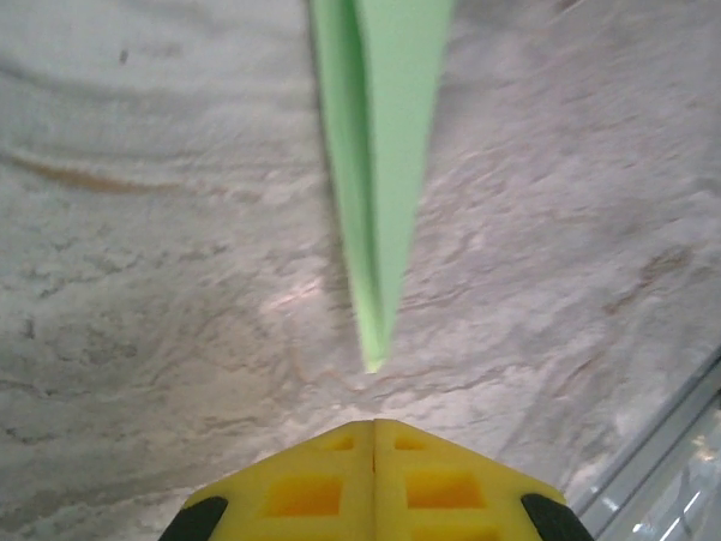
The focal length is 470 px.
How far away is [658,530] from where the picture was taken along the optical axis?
286 millimetres

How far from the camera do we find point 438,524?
2.27 inches

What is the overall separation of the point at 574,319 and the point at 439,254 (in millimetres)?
77

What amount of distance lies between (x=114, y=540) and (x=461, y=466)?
0.068 m

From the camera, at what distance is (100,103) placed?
0.236ft

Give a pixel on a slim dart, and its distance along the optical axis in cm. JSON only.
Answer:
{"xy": [382, 161], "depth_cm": 10.0}

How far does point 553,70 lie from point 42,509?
15.6 cm

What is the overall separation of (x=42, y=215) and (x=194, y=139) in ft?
0.086

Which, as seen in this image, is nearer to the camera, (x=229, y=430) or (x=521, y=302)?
(x=229, y=430)

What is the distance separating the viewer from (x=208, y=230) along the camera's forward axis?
0.086 metres

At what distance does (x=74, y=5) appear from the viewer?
0.067 metres

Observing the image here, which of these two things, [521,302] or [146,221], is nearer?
[146,221]

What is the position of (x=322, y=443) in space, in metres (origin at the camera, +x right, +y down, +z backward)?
(-0.007, 0.029, -0.080)

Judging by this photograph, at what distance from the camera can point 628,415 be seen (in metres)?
0.219

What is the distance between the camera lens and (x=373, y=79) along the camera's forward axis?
9.6cm

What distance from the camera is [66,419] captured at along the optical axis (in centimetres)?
7.9

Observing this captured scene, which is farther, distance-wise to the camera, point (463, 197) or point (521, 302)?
point (521, 302)

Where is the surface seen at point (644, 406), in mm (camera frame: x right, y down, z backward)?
(140, 67, -229)
